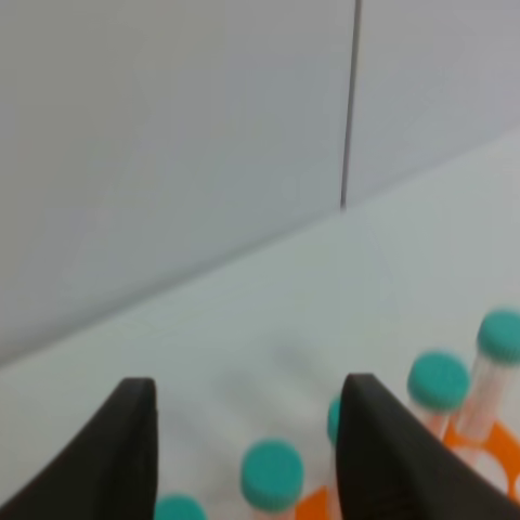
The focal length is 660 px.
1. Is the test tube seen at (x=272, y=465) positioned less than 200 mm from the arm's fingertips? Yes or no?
yes
